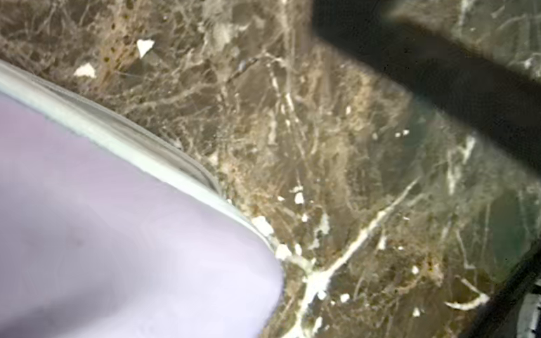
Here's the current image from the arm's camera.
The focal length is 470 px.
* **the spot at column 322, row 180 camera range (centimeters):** 27.0
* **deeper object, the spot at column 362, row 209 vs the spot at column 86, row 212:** spot at column 362, row 209
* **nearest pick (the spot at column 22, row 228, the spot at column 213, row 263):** spot at column 22, row 228
